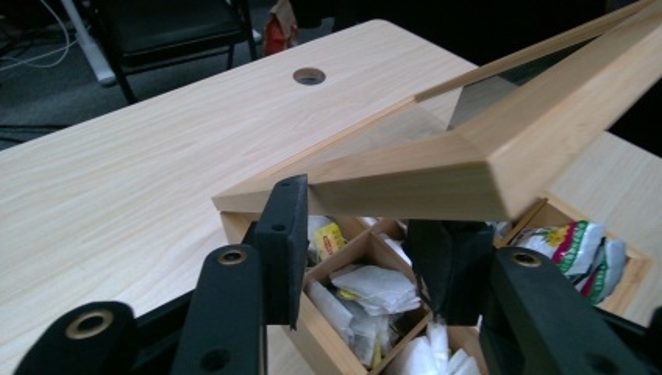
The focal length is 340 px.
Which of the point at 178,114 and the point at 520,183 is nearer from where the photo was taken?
the point at 520,183

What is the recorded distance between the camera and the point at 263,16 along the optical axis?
1.956 meters

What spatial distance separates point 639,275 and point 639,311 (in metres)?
0.095

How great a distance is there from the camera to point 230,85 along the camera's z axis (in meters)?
0.487

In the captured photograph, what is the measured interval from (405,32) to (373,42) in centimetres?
8.2

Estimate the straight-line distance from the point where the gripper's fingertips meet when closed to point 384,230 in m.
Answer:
0.155

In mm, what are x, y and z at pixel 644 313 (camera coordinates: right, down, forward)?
(277, 111, 299)

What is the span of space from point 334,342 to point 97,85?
5.781ft

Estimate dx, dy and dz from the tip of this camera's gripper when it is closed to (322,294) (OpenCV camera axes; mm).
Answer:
(-15, 62, 106)

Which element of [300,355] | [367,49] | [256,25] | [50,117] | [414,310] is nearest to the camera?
[414,310]

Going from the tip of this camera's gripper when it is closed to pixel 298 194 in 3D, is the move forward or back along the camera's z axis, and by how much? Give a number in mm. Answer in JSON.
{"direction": "back", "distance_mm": 18}

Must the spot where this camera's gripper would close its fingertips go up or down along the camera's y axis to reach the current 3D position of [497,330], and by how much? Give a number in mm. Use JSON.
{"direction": "down", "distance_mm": 23}

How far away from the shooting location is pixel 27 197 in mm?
338

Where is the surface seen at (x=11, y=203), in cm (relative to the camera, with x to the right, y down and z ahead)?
(-31.6, 1.6, 33.3)

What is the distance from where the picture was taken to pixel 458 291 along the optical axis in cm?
7.8

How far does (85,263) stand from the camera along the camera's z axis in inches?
11.69

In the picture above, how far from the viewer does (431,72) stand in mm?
540

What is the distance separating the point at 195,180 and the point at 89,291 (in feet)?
0.455

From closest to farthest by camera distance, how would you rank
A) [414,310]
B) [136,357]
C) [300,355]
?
[136,357] < [414,310] < [300,355]

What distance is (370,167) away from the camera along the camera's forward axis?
0.092 meters

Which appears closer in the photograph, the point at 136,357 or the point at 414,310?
the point at 136,357

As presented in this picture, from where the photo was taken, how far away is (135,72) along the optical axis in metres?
1.231

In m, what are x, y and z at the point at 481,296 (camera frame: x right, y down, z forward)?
(0.035, 0.025, 0.078)

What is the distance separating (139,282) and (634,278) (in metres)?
0.382

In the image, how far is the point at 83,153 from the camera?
0.382 m

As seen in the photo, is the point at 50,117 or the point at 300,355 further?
the point at 50,117

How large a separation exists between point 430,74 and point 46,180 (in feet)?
1.714
